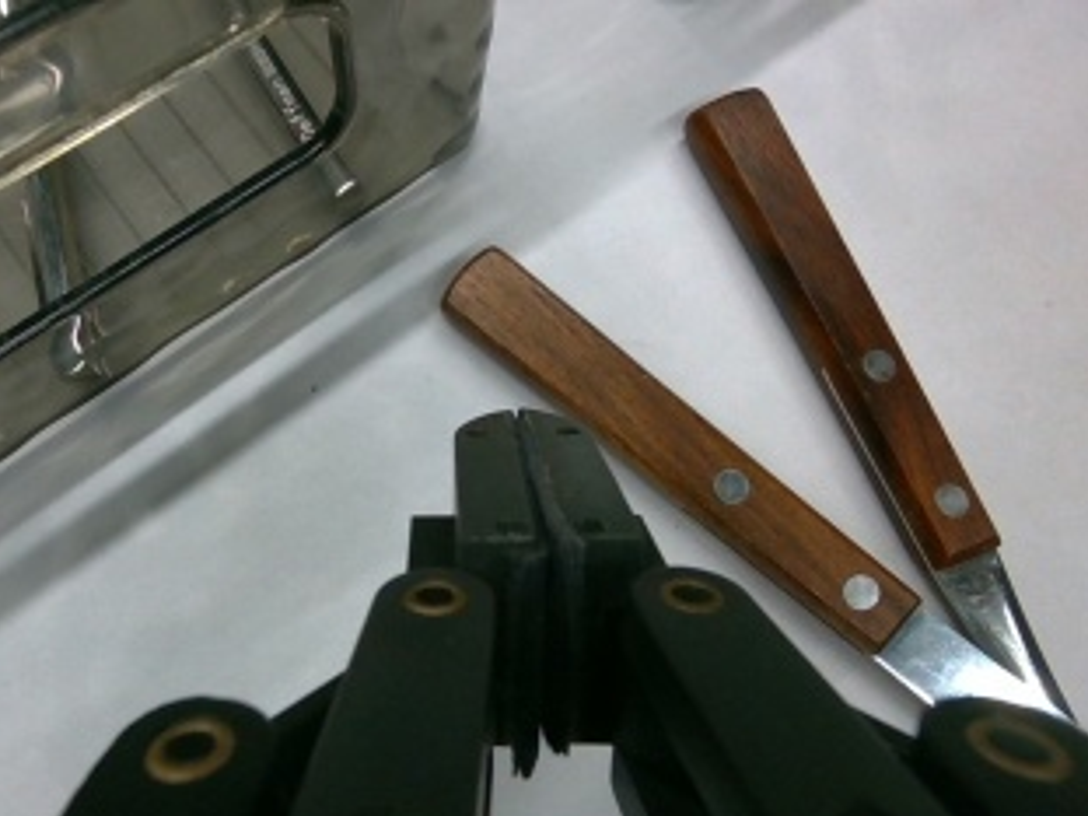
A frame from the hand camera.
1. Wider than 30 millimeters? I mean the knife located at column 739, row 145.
No.
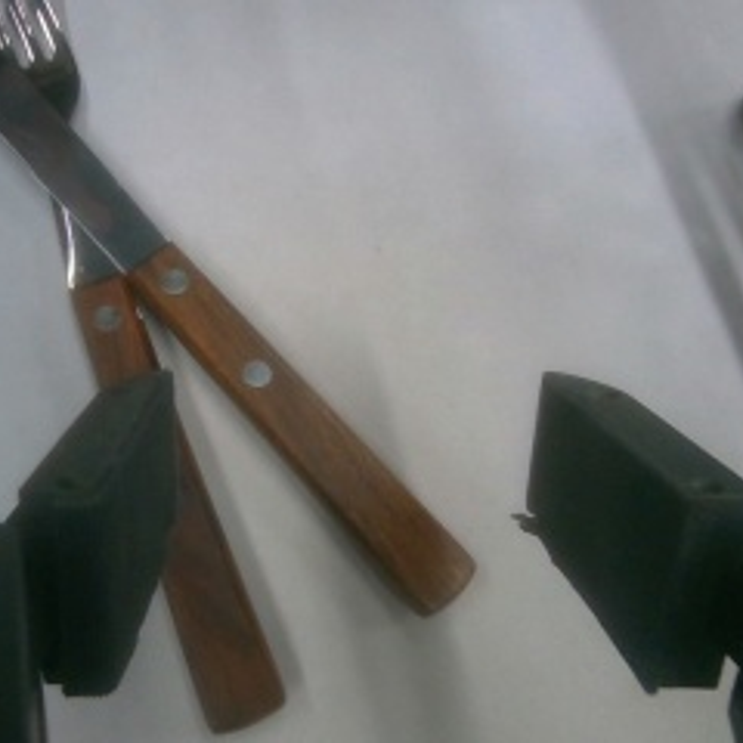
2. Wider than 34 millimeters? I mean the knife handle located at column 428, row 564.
No.
